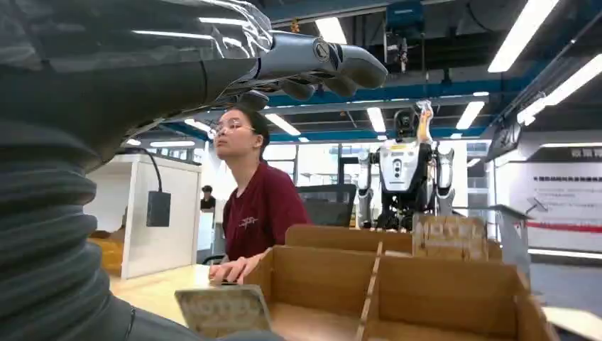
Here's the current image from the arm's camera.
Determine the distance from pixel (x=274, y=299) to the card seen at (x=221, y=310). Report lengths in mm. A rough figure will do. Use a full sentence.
In the real scene, pixel (x=274, y=299) and the card seen at (x=221, y=310) are separated by 119 mm, point to point.
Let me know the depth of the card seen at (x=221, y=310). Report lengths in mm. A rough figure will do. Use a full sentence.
Along the camera's viewing axis, the card seen at (x=221, y=310) is 156 mm out.
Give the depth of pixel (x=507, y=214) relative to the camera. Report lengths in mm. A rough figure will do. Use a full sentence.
Seen from the camera, pixel (x=507, y=214) lies at a depth of 2006 mm.
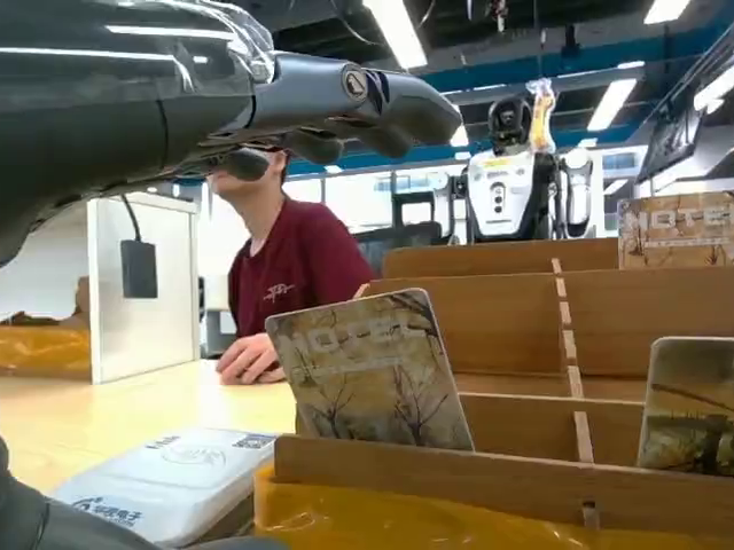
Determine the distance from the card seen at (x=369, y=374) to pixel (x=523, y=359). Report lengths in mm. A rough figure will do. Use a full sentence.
In the real scene, the card seen at (x=369, y=374) and pixel (x=523, y=359) are separated by 115 mm, point to point.
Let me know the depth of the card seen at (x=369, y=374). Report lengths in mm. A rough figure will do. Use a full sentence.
Along the camera's viewing axis, the card seen at (x=369, y=374) is 151 mm out.
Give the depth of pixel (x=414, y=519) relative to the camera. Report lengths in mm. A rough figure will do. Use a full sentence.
Seen from the camera, pixel (x=414, y=519) lies at a depth of 137 mm.
